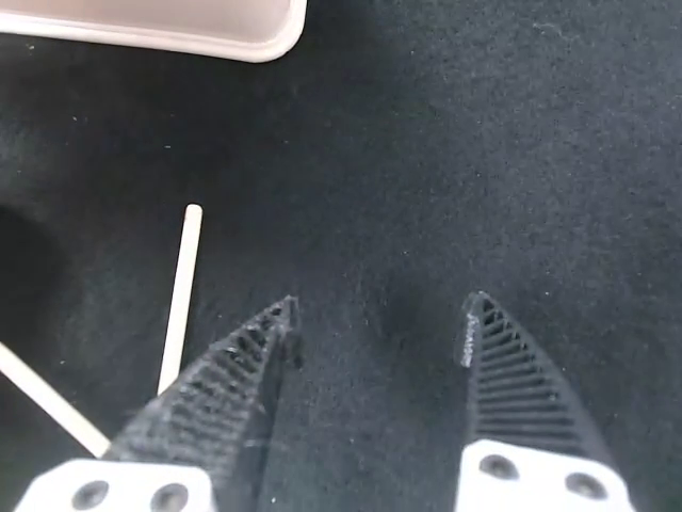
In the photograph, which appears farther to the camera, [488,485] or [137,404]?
[137,404]

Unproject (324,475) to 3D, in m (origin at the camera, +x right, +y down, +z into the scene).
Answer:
(-0.004, 0.075, 0.161)

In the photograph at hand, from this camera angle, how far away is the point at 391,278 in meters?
0.172

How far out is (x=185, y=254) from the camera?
172 millimetres

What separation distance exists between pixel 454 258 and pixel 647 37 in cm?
11.9

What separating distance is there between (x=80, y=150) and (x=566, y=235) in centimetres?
18.0

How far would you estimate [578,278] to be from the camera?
175 mm

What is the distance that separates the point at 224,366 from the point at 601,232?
0.477 feet

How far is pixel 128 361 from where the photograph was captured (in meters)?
0.166

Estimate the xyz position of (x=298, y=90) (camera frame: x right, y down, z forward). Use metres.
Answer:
(-0.014, -0.060, 0.183)

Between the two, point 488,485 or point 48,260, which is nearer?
point 488,485

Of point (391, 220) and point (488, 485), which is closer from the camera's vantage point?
point (488, 485)

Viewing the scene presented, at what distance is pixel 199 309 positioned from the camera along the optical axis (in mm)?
169

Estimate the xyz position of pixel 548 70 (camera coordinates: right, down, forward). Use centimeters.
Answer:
(8.2, -6.9, 18.8)

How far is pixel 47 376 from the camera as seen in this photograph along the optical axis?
0.541 feet

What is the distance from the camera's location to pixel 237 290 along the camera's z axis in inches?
6.71

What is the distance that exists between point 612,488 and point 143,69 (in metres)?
0.188

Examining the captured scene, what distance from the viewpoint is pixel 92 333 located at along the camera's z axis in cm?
16.7

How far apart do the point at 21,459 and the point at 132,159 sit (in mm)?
108

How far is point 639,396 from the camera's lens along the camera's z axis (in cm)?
16.8
